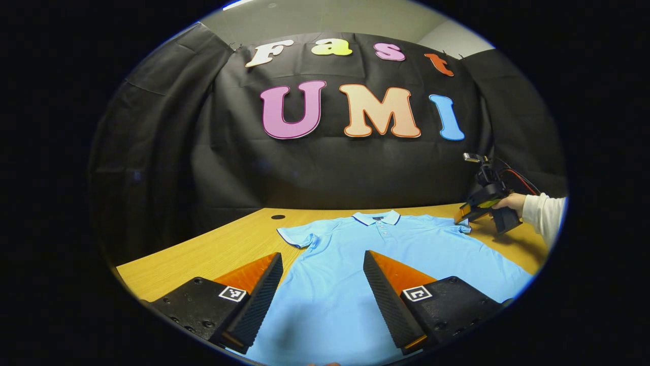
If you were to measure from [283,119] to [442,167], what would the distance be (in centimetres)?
73.7

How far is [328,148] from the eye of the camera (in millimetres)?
624

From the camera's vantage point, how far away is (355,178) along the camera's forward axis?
63.4cm

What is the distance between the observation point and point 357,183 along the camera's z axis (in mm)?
637

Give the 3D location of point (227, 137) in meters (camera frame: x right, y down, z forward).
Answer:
(-0.448, -0.261, 0.629)

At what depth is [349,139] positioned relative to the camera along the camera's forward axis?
611 mm

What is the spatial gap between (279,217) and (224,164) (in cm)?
40.0

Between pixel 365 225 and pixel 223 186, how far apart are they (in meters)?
0.632

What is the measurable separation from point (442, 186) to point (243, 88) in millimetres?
1095

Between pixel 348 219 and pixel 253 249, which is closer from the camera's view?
pixel 253 249

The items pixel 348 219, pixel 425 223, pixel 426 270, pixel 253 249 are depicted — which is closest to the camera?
pixel 426 270

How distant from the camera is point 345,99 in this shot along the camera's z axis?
58.5cm

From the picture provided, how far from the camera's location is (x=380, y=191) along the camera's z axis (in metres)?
0.633

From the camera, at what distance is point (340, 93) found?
0.581 meters

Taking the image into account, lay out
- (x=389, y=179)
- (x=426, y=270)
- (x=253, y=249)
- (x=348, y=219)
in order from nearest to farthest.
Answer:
(x=426, y=270)
(x=253, y=249)
(x=348, y=219)
(x=389, y=179)

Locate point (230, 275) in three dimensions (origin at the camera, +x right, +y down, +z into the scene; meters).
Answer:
(-0.067, 0.071, 0.085)

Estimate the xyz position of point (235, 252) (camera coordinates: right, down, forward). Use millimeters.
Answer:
(-188, 158, 283)

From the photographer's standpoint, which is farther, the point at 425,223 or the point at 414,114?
the point at 414,114

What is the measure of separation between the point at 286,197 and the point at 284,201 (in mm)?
23

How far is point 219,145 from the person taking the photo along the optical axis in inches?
24.78

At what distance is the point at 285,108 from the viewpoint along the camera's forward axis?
608 mm

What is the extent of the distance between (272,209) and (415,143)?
69.0cm

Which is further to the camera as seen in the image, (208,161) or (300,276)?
(208,161)
